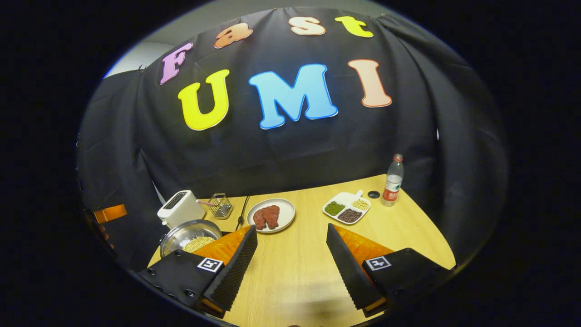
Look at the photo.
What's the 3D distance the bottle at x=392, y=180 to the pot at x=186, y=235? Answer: 30.5 inches
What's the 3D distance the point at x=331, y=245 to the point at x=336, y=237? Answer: 0.7 inches
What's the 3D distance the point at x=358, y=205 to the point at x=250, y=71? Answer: 31.3 inches
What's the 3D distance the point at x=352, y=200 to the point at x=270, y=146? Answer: 17.6 inches
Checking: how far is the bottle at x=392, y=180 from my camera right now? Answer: 16.4 inches
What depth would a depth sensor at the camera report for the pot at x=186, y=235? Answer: 14.6 inches
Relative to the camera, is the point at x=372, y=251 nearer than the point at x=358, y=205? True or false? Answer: true
